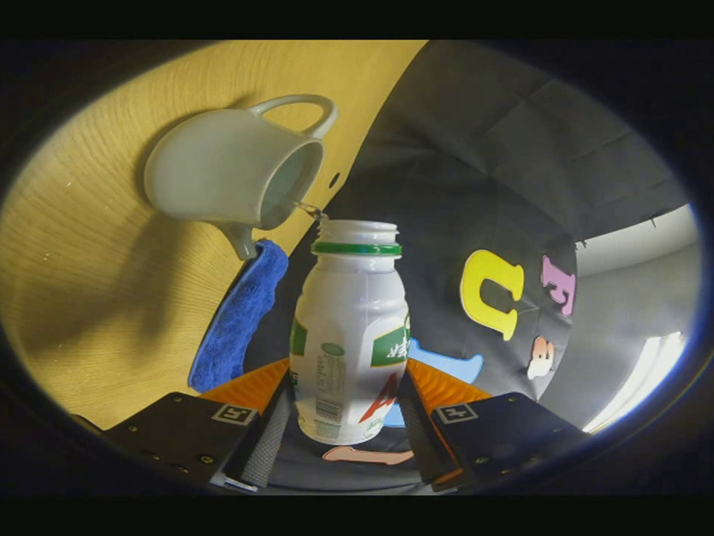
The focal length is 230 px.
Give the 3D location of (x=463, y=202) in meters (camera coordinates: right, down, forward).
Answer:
(0.328, -0.228, 0.592)

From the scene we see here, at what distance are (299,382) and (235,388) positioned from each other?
3.5 centimetres

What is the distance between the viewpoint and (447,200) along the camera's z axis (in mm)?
596

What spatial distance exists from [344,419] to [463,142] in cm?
79.3

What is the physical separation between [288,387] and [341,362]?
44 mm

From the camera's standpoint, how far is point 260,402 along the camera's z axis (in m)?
0.075

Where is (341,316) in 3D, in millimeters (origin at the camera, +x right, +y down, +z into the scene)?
(-6, 22, 89)

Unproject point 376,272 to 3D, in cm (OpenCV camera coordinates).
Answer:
(0.8, 0.2, 9.5)

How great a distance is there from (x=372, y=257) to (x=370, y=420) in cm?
10.3

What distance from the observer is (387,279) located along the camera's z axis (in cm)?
9.7

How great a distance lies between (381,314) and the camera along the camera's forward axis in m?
0.092

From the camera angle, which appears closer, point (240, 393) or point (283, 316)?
point (240, 393)

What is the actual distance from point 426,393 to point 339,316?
0.062 meters

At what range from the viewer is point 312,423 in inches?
3.98

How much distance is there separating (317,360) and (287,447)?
0.573 meters

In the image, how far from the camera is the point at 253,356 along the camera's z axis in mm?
431

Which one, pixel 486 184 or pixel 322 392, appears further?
pixel 486 184

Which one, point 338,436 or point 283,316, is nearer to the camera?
point 338,436

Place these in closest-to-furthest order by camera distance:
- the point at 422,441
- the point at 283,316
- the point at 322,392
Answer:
the point at 422,441
the point at 322,392
the point at 283,316

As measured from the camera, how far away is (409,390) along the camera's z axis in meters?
0.099

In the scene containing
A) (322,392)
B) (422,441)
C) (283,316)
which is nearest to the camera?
(422,441)

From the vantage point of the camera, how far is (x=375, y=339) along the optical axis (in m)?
0.091

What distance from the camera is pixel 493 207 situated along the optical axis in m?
0.585
